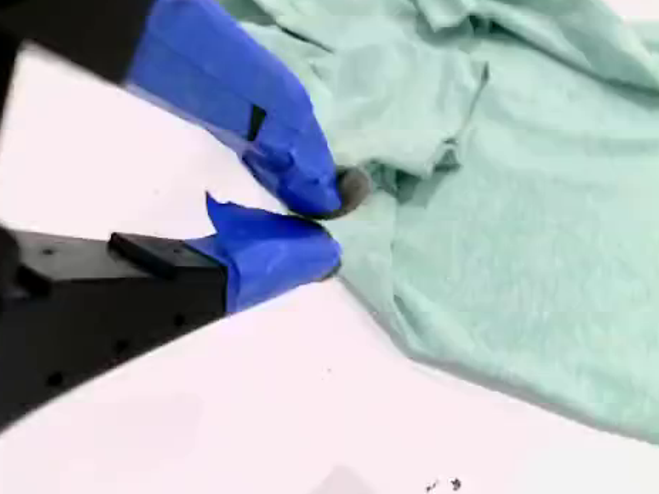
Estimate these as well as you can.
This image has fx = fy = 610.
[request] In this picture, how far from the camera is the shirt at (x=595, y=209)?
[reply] 197 millimetres.
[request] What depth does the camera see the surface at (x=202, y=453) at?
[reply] 194 millimetres.
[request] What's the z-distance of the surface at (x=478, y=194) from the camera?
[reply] 215 millimetres.
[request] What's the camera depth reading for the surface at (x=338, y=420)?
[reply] 186 millimetres.
